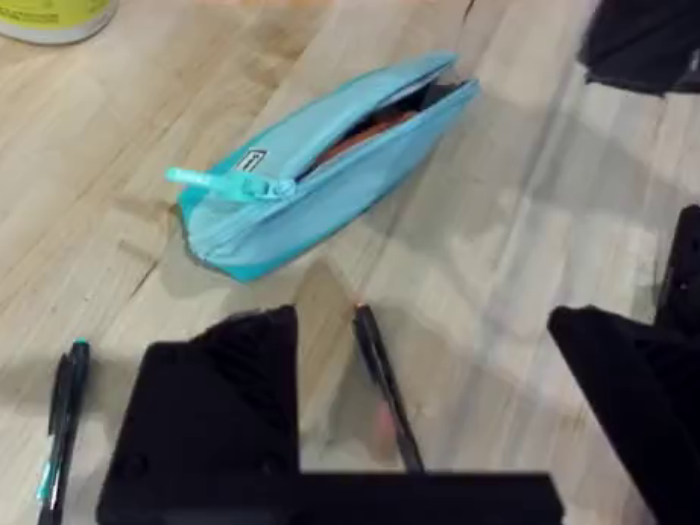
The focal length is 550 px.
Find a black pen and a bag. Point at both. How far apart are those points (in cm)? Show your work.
Black pen: at (72, 366), depth: about 32.7 cm
Bag: at (312, 172), depth: about 31.6 cm
Difference across the image: about 18.1 cm
Depth difference = 32.7 - 31.6 = 1.1 cm
Total distance = sqrt(difference across the image^2 + depth difference^2) = sqrt(18.1^2 + 1.1^2) = 18.1 cm
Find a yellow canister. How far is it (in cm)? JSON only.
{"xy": [41, 22], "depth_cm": 36.5}
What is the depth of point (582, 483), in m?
0.417
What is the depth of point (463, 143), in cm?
47.7
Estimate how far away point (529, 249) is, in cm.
46.6
